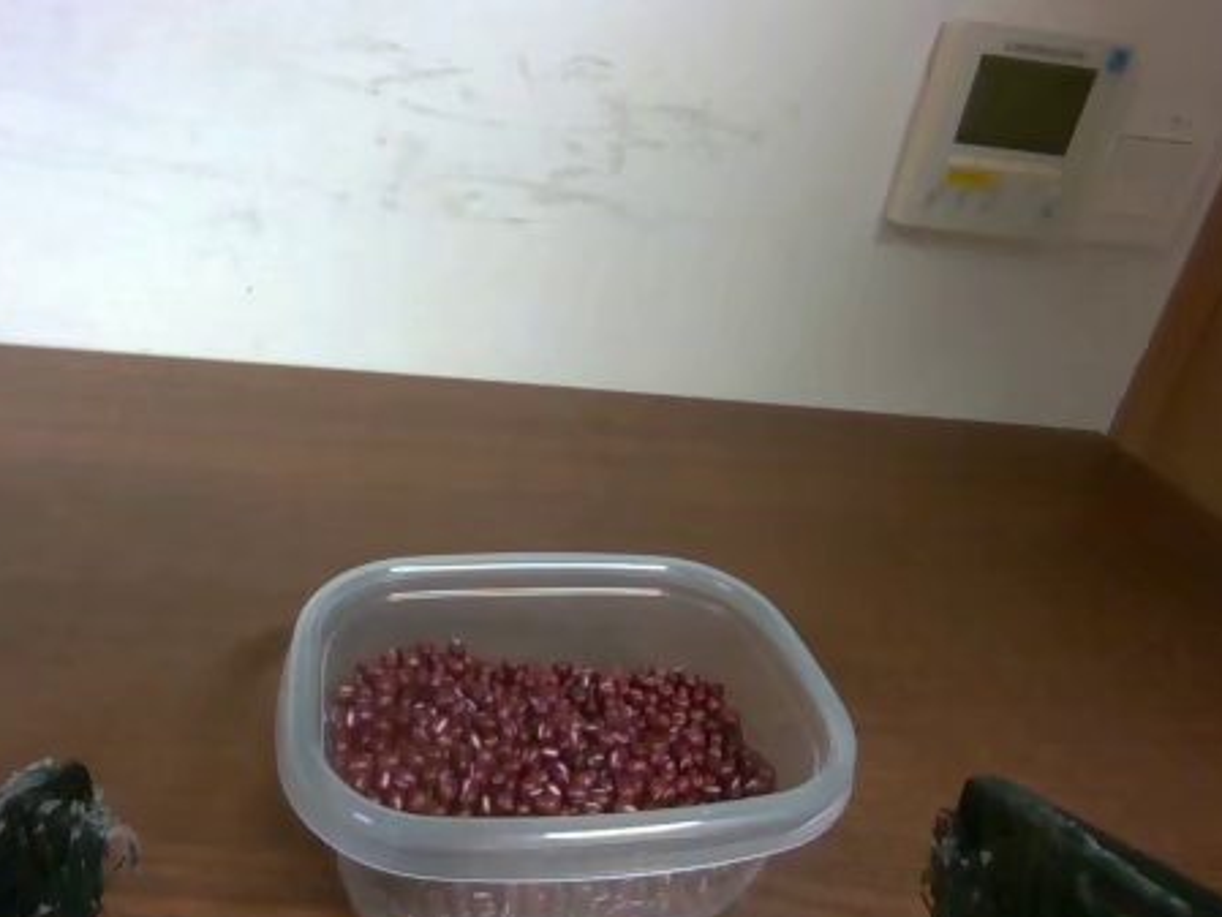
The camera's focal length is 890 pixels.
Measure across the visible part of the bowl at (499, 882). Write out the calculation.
Real size: about 15.7 cm
Edge pixels: (278, 753), (855, 753)
Size in the image = 855 - 278 = 577 px
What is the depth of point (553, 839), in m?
0.213
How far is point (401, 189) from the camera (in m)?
0.559
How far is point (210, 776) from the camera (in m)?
0.303
